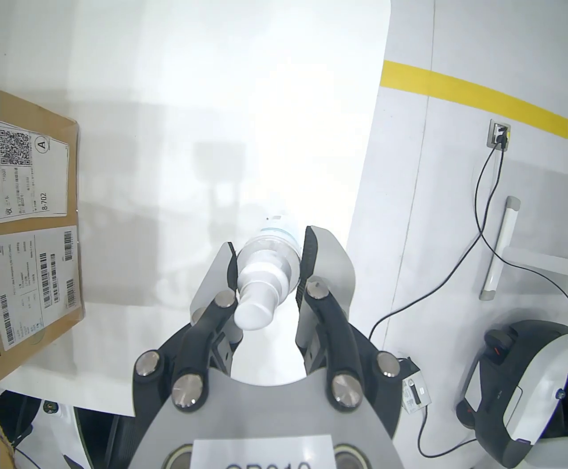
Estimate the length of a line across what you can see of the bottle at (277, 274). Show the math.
Actual size: about 3.0 cm
Endpoints: (238, 271), (299, 276)
Size in pixels = sqrt((299 - 238)^2 + (276 - 271)^2) = 61 px
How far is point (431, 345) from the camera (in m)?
0.936
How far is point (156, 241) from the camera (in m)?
0.250
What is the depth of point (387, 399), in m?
0.062
